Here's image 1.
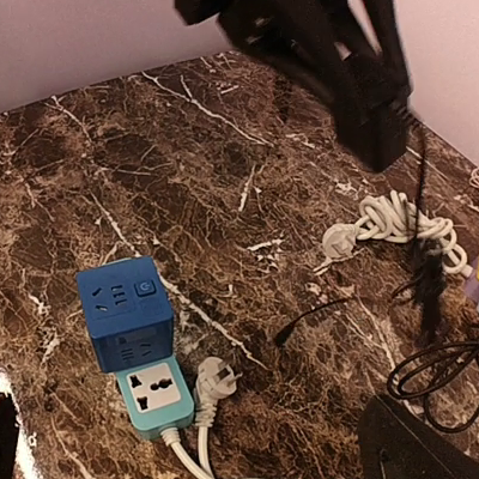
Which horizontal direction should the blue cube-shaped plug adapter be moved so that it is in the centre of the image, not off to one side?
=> right
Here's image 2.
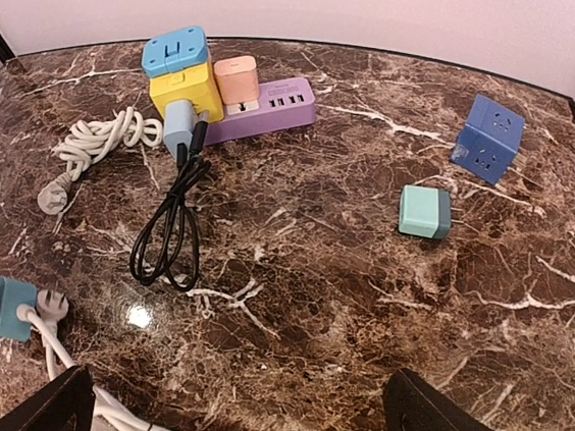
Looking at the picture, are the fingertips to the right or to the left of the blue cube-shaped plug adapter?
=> right
